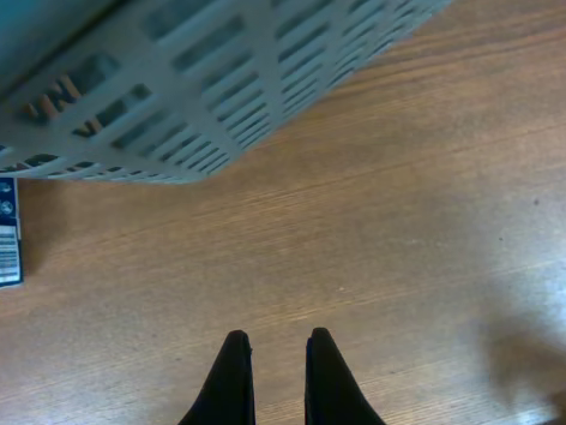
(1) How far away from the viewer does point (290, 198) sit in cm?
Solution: 32.9 cm
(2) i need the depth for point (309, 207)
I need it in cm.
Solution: 32.7 cm
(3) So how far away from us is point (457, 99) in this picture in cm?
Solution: 32.2 cm
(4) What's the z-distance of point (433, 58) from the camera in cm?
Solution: 32.6 cm
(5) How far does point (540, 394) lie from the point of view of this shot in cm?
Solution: 30.0 cm
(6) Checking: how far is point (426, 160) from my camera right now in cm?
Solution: 32.1 cm
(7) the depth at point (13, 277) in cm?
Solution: 32.6 cm
